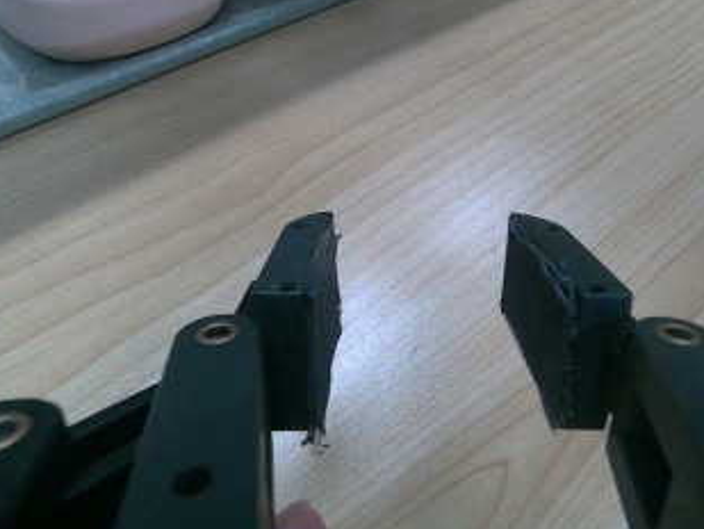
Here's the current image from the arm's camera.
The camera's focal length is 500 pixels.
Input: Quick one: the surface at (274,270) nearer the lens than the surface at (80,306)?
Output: Yes.
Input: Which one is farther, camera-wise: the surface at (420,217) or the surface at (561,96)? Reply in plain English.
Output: The surface at (561,96) lies farther out.
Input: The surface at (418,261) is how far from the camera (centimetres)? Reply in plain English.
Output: Maybe 17.3 centimeters.
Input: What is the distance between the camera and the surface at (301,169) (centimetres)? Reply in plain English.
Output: Somewhere near 19.1 centimeters.
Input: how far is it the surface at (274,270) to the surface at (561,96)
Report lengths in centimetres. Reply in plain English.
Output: Estimated: 19.1 centimeters.
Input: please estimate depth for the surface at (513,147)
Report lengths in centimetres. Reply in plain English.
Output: Around 20.3 centimeters.
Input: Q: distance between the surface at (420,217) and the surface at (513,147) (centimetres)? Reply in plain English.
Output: Looks like 5.7 centimeters.
